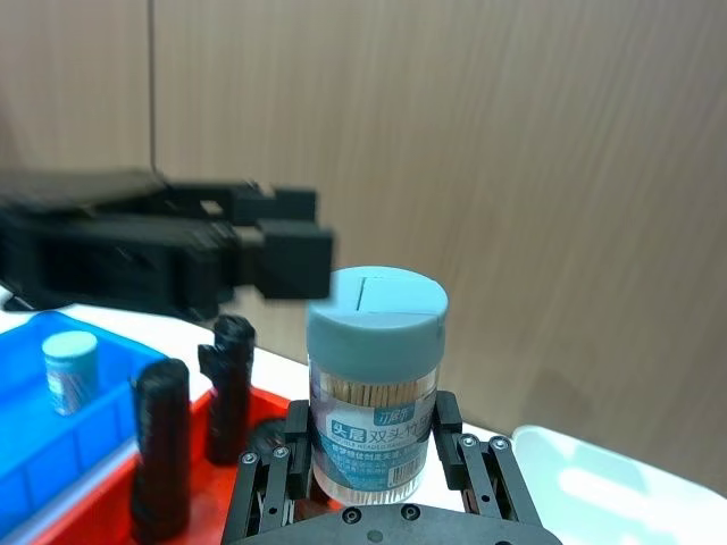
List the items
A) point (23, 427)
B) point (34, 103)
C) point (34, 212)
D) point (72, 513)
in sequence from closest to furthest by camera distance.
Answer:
point (34, 212) < point (72, 513) < point (23, 427) < point (34, 103)

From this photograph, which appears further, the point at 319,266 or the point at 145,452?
the point at 145,452

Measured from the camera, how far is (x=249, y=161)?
1.899 feet

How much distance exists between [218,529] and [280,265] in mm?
383

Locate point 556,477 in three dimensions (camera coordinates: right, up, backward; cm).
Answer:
(18.8, -19.8, -43.0)

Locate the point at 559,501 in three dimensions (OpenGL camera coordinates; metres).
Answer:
(0.195, -0.226, -0.439)

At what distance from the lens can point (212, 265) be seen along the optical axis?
10.3 cm

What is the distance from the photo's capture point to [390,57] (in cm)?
48.2

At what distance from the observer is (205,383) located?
57.5cm

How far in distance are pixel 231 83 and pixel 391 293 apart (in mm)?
509

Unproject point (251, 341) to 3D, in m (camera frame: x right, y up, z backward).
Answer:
(-0.103, -0.064, -0.419)

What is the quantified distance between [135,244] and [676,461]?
633 mm

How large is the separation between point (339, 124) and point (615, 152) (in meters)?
0.296

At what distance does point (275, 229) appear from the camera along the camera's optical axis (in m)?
0.115

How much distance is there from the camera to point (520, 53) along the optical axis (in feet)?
1.447

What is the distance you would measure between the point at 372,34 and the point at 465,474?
0.471 m

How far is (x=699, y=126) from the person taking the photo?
1.350 feet

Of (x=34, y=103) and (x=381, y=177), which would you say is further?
(x=34, y=103)

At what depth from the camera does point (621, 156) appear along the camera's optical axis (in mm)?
440

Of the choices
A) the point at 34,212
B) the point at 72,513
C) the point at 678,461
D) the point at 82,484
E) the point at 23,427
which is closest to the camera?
the point at 34,212

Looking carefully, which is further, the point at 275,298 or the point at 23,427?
the point at 23,427

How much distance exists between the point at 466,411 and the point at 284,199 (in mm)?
497

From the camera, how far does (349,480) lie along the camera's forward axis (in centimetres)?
14.3
